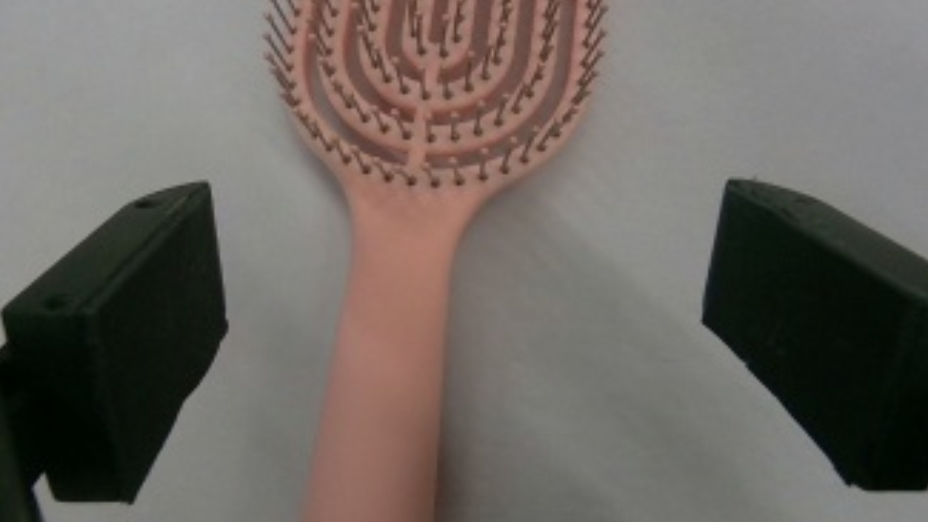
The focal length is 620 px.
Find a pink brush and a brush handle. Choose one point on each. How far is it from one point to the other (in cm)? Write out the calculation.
Pink brush: at (438, 12), depth: about 14.1 cm
Brush handle: at (369, 503), depth: about 11.5 cm
Gap in the image plane: about 10.1 cm
Depth gap = 14.1 - 11.5 = 2.6 cm
Distance = sqrt(gap in the image plane^2 + depth gap^2) = sqrt(10.1^2 + 2.6^2) = 10.4 cm
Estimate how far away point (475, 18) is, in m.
0.140
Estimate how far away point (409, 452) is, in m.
0.118
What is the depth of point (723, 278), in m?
0.098
